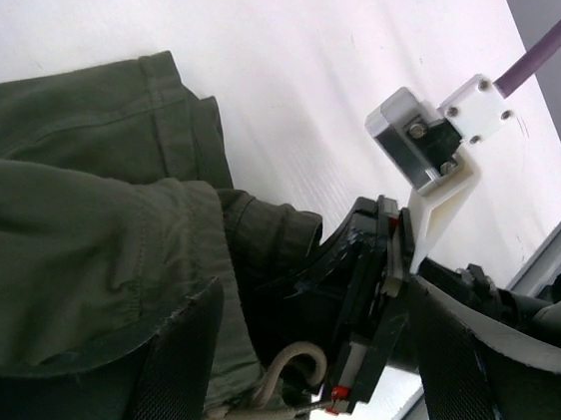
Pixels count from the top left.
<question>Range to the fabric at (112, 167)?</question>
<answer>~216 mm</answer>
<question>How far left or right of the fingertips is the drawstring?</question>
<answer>left by 45 mm</answer>
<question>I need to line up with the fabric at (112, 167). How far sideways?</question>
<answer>left by 114 mm</answer>
